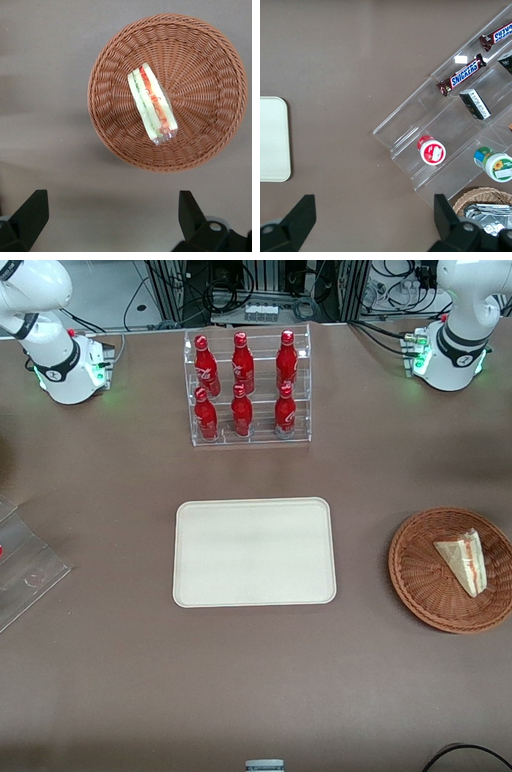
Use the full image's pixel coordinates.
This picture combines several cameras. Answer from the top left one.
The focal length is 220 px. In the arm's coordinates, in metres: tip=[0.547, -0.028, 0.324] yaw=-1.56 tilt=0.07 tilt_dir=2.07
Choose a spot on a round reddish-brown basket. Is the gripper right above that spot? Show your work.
Round reddish-brown basket: at (205, 67)
Going straight down, the gripper lands at: (134, 118)
Offset right in the image ~ 0.139 m
Offset up in the image ~ 0.100 m
Image right, in the arm's axes = (cos(yaw), sin(yaw)) = (cos(-1.56), sin(-1.56)) = (0.011, -1.000)
Image up, in the arm's axes = (-sin(yaw), cos(yaw)) = (1.000, 0.011)
Move = offset right * image right + offset up * image up = 0.139 * (0.011, -1.000) + 0.100 * (1.000, 0.011) = (0.102, -0.138) m
New position = tip + move = (0.547, -0.028) + (0.102, -0.138) = (0.649, -0.166) m
Distance to move = sqrt(0.102**2 + (-0.138)**2) = 0.172 m
Lined up (within 0.02 m)? 0.172 >= 0.02, so no
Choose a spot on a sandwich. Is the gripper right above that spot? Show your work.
Sandwich: at (153, 103)
Going straight down, the gripper lands at: (134, 118)
Offset right in the image ~ 0.035 m
Offset up in the image ~ 0.040 m
Image right, in the arm's axes = (cos(yaw), sin(yaw)) = (cos(-1.56), sin(-1.56)) = (0.011, -1.000)
Image up, in the arm's axes = (-sin(yaw), cos(yaw)) = (1.000, 0.011)
Move = offset right * image right + offset up * image up = 0.035 * (0.011, -1.000) + 0.040 * (1.000, 0.011) = (0.040, -0.035) m
New position = tip + move = (0.547, -0.028) + (0.040, -0.035) = (0.587, -0.063) m
Distance to move = sqrt(0.040**2 + (-0.035)**2) = 0.053 m
Lined up (within 0.02 m)? 0.053 >= 0.02, so no
